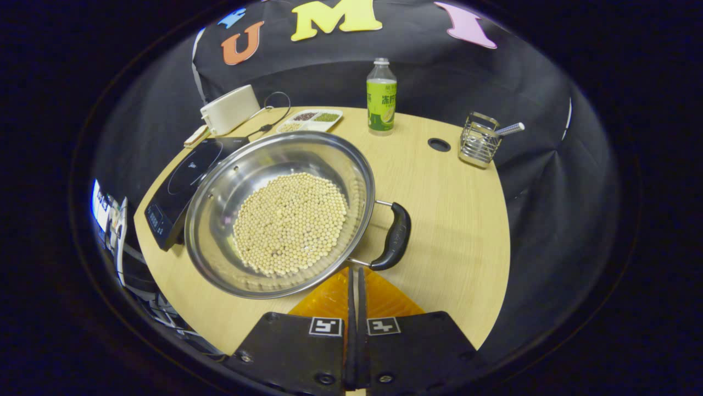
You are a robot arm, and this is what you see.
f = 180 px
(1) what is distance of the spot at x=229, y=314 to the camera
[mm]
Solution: About 154 mm.
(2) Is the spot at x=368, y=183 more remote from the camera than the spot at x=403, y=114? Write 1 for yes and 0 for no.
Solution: 0
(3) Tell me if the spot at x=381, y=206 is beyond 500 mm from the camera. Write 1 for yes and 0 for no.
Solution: 0
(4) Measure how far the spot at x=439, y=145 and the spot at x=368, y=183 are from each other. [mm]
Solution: About 279 mm.
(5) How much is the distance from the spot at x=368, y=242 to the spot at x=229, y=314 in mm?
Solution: About 244 mm.
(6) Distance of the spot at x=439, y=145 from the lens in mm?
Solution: About 352 mm.
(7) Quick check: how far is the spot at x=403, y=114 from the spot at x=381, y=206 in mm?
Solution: About 393 mm.
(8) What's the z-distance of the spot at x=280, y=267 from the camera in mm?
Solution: About 193 mm.
